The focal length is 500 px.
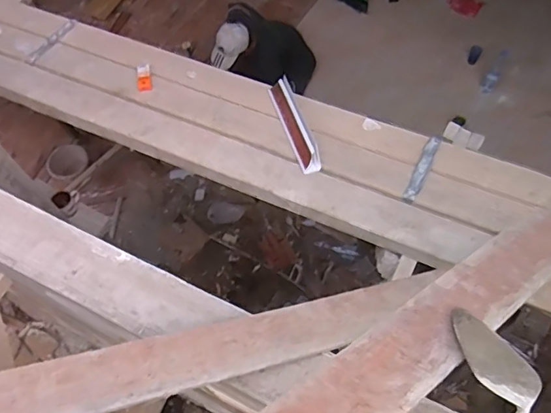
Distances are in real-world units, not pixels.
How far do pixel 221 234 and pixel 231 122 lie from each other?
1.283m

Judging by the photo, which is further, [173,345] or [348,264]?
[348,264]

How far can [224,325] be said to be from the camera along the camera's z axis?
0.826 m

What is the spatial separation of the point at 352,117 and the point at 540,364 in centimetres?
168.6

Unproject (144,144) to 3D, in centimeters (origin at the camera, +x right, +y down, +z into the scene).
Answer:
(-38.0, -17.8, 145.1)

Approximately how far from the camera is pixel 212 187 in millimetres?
2745

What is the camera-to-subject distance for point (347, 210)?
129.6cm

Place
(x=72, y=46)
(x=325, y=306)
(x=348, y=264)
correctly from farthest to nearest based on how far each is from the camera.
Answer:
1. (x=348, y=264)
2. (x=72, y=46)
3. (x=325, y=306)

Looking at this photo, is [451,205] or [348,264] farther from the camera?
[348,264]

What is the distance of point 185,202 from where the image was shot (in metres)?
2.807

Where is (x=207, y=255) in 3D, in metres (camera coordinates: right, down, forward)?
(-0.356, 0.255, 2.634)

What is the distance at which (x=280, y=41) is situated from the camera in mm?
2568

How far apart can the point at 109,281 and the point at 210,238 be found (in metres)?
1.726

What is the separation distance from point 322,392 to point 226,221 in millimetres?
2133

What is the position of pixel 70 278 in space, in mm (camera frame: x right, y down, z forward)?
(-372, 131, 910)

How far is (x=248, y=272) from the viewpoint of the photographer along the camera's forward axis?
2529mm

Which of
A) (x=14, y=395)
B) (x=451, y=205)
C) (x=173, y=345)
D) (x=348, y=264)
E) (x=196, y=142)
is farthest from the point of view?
(x=348, y=264)

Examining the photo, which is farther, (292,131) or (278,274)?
(278,274)

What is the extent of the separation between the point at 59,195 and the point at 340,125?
1139 millimetres

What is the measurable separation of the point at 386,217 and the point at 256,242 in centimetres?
138.2

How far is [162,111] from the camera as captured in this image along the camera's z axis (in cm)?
145.6

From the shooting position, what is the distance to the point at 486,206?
1.286 m

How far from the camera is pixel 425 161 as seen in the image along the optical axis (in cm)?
135.5
